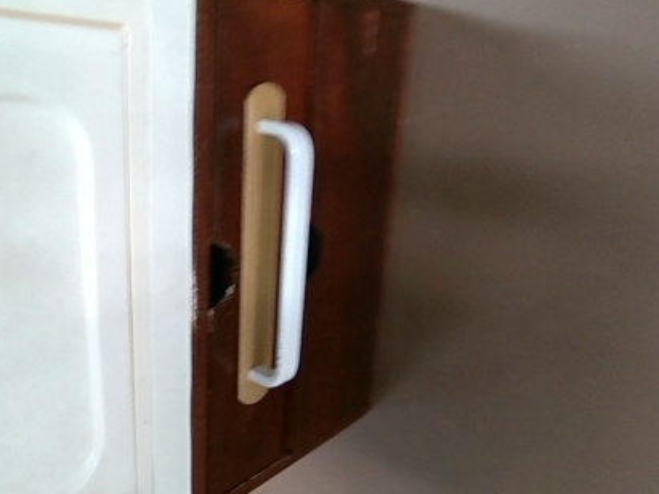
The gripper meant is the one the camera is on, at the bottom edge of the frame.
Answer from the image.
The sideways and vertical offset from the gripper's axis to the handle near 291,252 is 0.3 cm left and 3.6 cm up.
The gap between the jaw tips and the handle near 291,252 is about 21.9 cm.
